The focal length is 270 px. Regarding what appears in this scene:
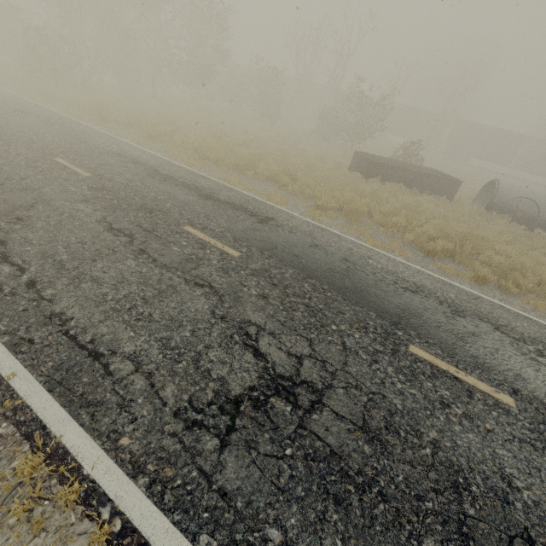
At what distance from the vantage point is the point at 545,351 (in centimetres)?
521

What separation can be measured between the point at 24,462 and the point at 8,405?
26.7 inches

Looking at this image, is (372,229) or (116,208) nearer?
(116,208)

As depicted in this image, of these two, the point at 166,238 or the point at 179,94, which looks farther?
the point at 179,94

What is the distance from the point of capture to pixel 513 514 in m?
2.72

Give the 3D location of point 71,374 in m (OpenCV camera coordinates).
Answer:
(-2.20, 1.11, 2.98)

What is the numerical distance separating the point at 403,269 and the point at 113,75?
30.1 meters

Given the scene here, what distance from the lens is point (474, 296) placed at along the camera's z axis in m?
6.61

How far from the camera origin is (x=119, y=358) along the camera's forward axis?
3.23m

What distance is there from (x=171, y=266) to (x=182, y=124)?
46.9 feet

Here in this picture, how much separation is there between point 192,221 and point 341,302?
383 centimetres

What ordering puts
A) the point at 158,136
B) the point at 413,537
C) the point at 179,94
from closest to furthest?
the point at 413,537 < the point at 158,136 < the point at 179,94

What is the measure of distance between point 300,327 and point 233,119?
25.1 m

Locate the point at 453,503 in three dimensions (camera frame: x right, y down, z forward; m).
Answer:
(1.78, 2.28, 2.69)

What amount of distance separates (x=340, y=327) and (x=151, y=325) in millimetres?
2852

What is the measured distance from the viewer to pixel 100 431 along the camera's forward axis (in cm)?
262

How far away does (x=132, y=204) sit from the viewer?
640 centimetres

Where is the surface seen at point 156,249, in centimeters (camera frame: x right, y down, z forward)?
(-218, -44, 512)

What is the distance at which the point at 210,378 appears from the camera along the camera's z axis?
10.7ft

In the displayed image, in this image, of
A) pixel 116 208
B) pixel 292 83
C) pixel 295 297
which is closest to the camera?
pixel 295 297

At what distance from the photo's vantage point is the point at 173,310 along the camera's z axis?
398cm

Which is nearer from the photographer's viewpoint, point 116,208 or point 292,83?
point 116,208

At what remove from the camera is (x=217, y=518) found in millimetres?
2279
